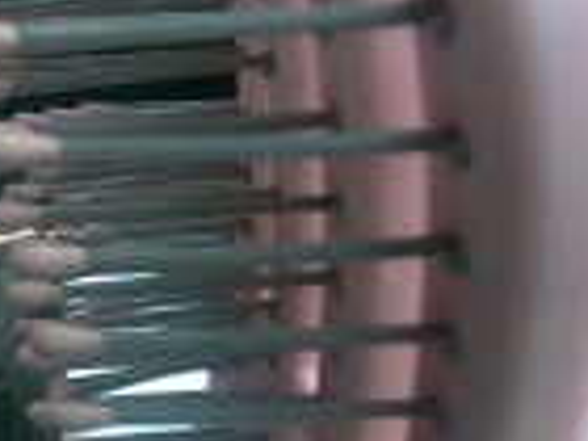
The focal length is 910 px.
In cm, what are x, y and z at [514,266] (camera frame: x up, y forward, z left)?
(-0.3, 5.7, -1.2)

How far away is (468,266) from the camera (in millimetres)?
58

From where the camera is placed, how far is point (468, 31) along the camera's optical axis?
0.054 metres

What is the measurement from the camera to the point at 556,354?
0.059 meters

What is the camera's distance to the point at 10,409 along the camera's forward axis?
76mm

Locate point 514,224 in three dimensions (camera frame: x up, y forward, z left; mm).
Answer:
(0, 56, -12)

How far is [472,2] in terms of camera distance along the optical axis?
5.3 centimetres

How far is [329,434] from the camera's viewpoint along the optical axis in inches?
2.63

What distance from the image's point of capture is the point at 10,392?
76mm

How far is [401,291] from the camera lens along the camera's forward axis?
0.061 metres

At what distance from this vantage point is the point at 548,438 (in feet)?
0.202
